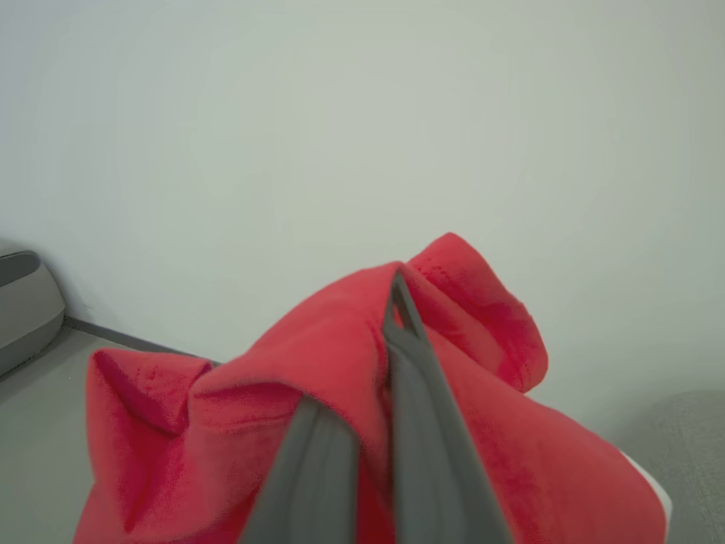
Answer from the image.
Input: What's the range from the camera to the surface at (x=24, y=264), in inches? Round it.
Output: 38 in
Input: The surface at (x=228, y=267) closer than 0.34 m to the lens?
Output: No
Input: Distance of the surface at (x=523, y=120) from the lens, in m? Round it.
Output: 0.42 m
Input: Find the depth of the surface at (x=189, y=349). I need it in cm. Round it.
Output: 96 cm
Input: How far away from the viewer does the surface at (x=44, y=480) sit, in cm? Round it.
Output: 68 cm
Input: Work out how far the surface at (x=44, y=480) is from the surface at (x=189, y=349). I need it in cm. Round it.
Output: 38 cm
